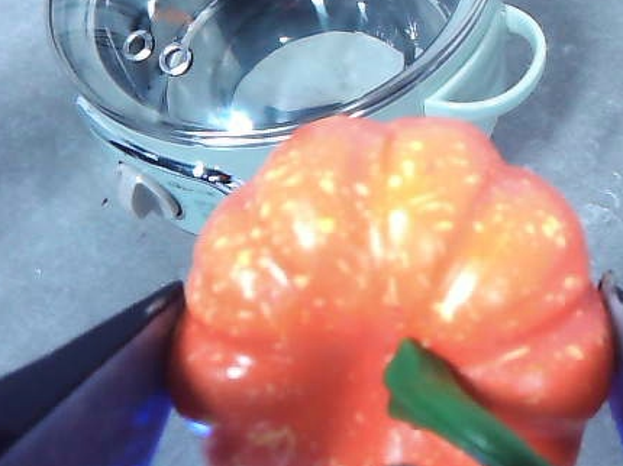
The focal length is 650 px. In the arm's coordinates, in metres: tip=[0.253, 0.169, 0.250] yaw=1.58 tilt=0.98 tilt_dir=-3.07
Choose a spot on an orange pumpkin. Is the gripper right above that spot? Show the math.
Orange pumpkin: at (394, 291)
Spot straight below the gripper: (390, 299)
Gap right in the picture ≈ 0.003 m
Gap up in the picture ≈ -0.011 m
Picture right, in the arm's axes = (cos(yaw), sin(yaw)) = (cos(1.58), sin(1.58)) = (-0.009, 1.000)
Picture up, in the arm's axes = (-sin(yaw), cos(yaw)) = (-1.000, -0.009)
Move = gap right × picture right + gap up × picture up = 0.003 × (-0.009, 1.000) + (-0.011) × (-1.000, -0.009) = (0.011, 0.003) m
Target = tip + move = (0.253, 0.169) + (0.011, 0.003) = (0.264, 0.172) m
Length of the move = √(0.011² + 0.003²) = 0.011 m
Lined up (within 0.02 m)? 0.011 < 0.02, so yes
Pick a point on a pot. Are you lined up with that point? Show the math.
Pot: at (307, 2)
Spot straight below the gripper: (390, 299)
Gap right in the picture ≈ -0.079 m
Gap up in the picture ≈ 0.320 m
Picture right, in the arm's axes = (cos(yaw), sin(yaw)) = (cos(1.58), sin(1.58)) = (-0.009, 1.000)
Picture up, in the arm's axes = (-sin(yaw), cos(yaw)) = (-1.000, -0.009)
Move = gap right × picture right + gap up × picture up = -0.079 × (-0.009, 1.000) + 0.320 × (-1.000, -0.009) = (-0.319, -0.082) m
Target = tip + move = (0.253, 0.169) + (-0.319, -0.082) = (-0.066, 0.087) m
Length of the move = √((-0.319)² + (-0.082)²) = 0.329 m
Lined up (within 0.02 m)? 0.329 ≥ 0.02, so no
